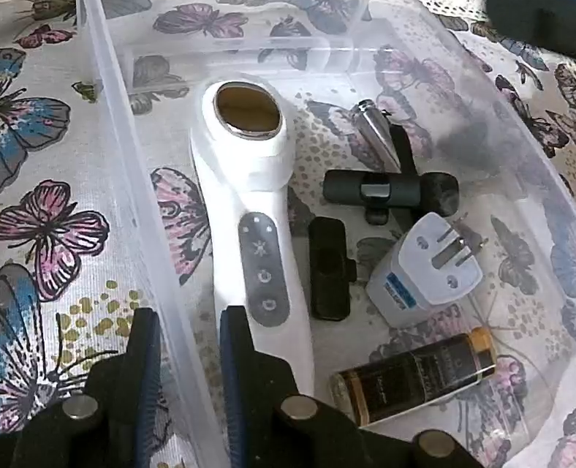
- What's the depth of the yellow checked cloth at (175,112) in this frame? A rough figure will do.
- I don't see the yellow checked cloth anywhere in the frame.
- I need to know: is point (4,408) over 0.3 m from the camera?
- No.
- Where in the image do you see a battery, and how far from the camera (in metres)?
- (411,377), 0.16 m
- I'd like the distance from the camera to point (555,73). A rough figure will do.
- 0.38 m.
- Point (312,28) and the black clip at (327,269): which of them is farther from the lens?
- Point (312,28).
- Where in the image do you see a white wand, and how far from the camera (in metres)?
- (250,212), 0.16 m
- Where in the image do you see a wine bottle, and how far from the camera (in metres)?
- I can't tell, because I don't see any wine bottle.
